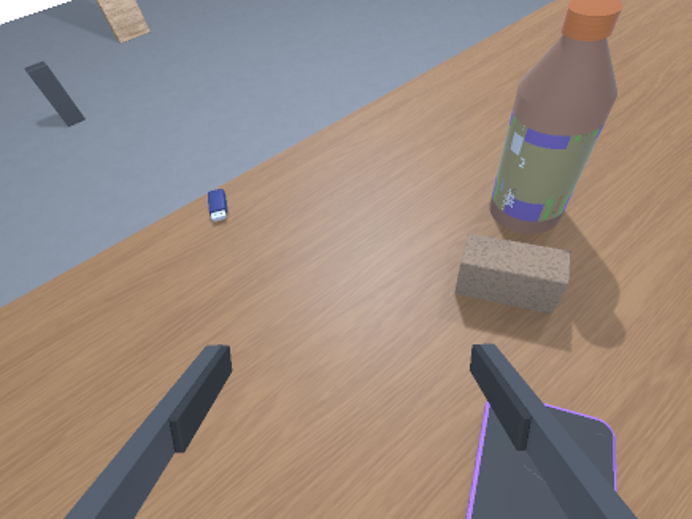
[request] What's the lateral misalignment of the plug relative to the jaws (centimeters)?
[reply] Centering the tool tip on the plug calls for a sideways translation of 13.6 cm to the left.
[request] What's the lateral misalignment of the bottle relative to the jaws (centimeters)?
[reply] Centering the tool tip on the bottle calls for a sideways translation of 13.9 cm to the right.
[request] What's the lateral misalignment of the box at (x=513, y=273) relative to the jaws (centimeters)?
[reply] Centering the tool tip on the box calls for a sideways translation of 11.5 cm to the right.
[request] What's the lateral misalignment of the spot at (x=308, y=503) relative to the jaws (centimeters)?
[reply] Centering the tool tip on the spot at (x=308, y=503) calls for a sideways translation of 2.7 cm to the left.
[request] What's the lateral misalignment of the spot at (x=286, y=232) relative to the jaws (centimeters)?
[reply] Centering the tool tip on the spot at (x=286, y=232) calls for a sideways translation of 6.3 cm to the left.
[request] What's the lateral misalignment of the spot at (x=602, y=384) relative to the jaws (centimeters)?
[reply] Centering the tool tip on the spot at (x=602, y=384) calls for a sideways translation of 17.0 cm to the right.
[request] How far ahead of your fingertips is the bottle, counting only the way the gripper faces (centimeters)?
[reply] The gripper's remaining advance to be level with the bottle is 17.4 cm.
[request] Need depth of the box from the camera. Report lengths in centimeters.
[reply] The box has a depth from the camera of 27.2 cm.
